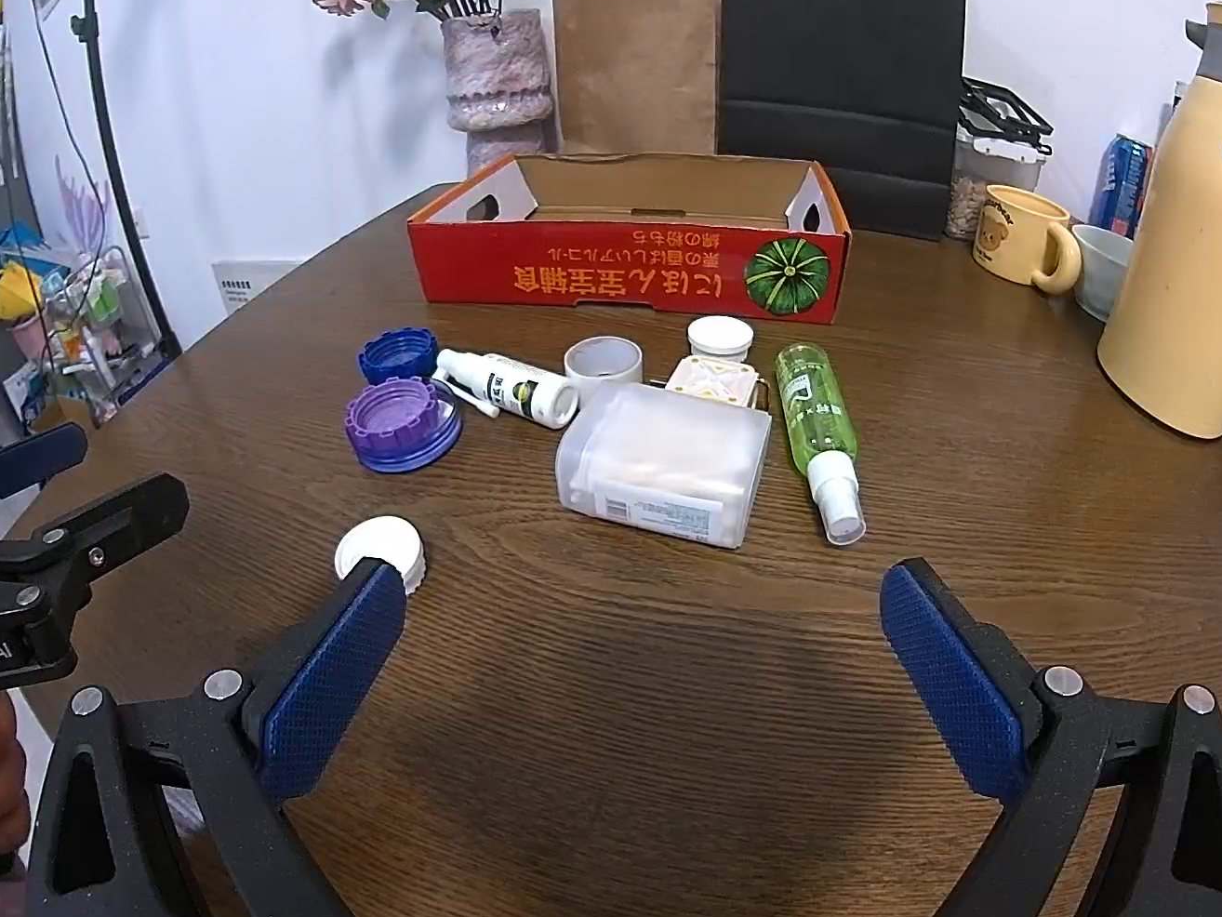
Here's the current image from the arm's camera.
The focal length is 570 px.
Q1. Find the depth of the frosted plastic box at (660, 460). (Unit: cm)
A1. 23.1 centimeters.

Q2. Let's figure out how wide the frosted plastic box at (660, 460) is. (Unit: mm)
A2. 84 millimeters.

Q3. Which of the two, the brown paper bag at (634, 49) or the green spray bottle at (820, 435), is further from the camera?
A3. The brown paper bag.

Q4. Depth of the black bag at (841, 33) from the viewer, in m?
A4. 0.458 meters.

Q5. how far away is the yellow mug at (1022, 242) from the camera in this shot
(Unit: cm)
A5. 44.0 centimeters.

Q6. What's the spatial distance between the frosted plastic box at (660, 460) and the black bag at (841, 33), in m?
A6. 0.482 meters.

